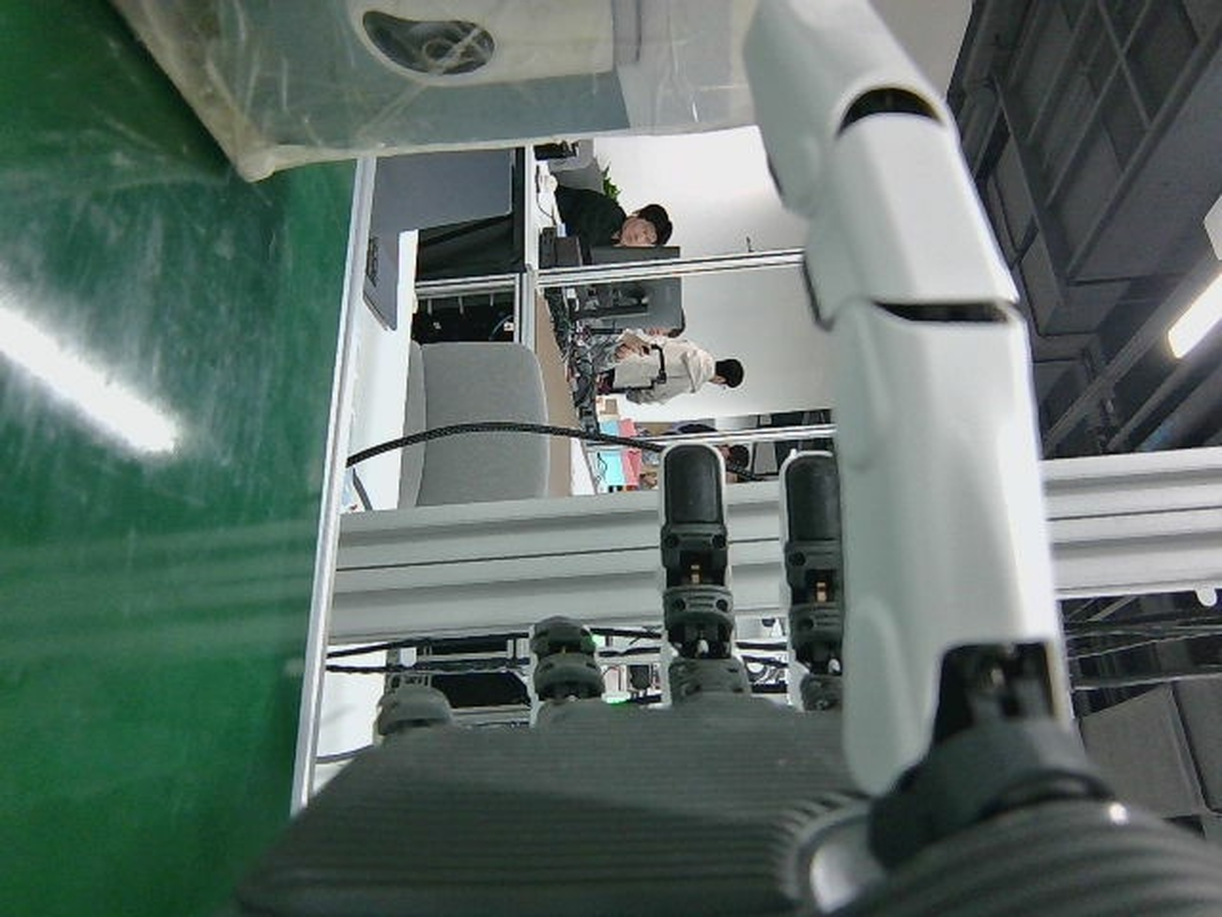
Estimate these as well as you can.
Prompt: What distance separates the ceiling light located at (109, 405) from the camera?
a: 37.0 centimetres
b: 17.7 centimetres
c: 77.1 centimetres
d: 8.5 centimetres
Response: b

